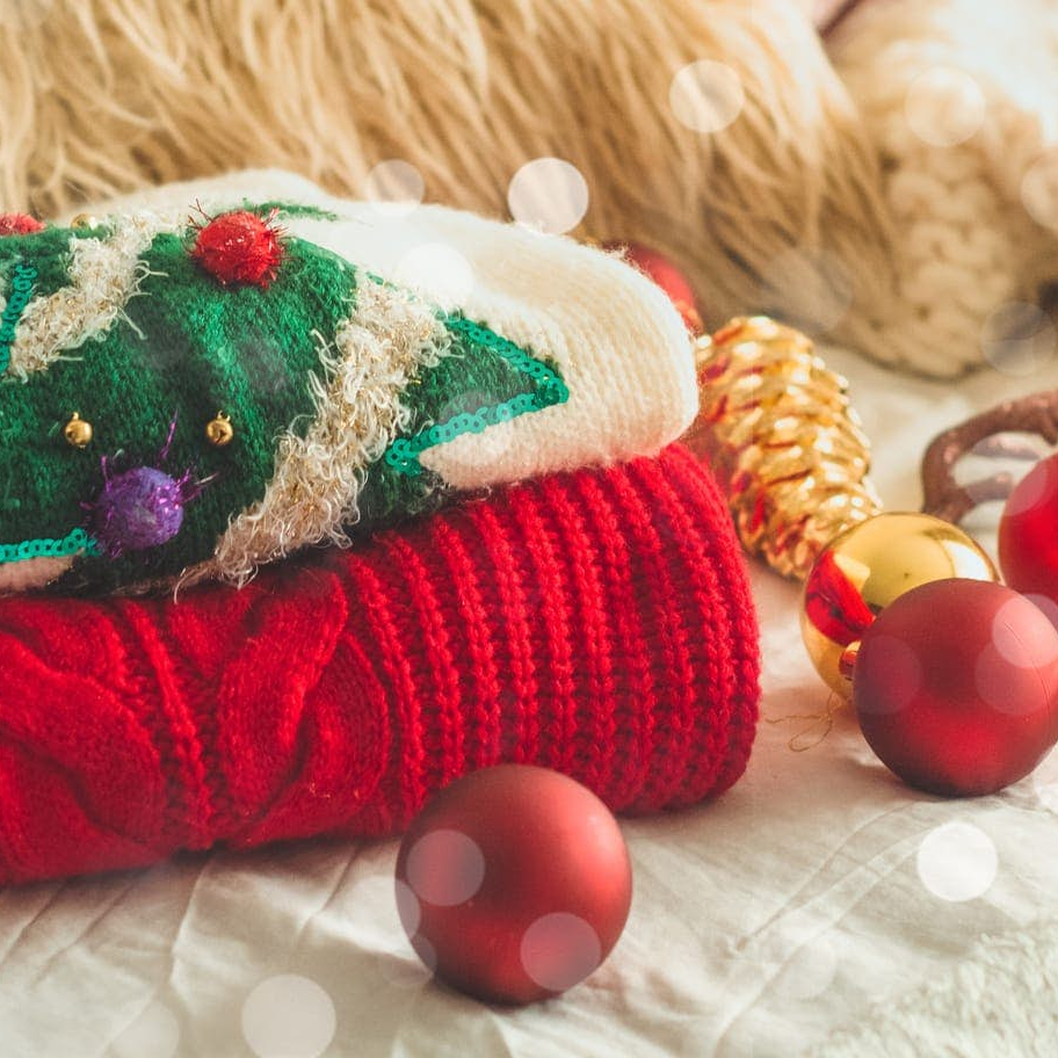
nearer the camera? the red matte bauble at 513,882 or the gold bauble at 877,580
the red matte bauble
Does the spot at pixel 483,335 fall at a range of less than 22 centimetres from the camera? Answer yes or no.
no
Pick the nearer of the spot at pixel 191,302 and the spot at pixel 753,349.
the spot at pixel 191,302
